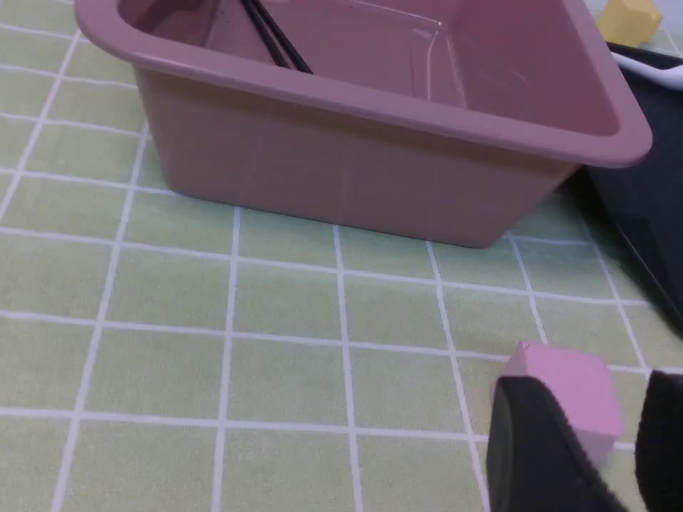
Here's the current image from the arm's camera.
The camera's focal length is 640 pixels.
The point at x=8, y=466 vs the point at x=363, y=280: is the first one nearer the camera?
Yes

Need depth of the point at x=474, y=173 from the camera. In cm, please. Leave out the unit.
27.0

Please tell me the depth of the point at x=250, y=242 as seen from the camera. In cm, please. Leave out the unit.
29.4

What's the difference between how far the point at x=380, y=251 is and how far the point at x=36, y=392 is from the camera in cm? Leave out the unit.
8.8

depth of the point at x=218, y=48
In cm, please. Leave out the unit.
39.7

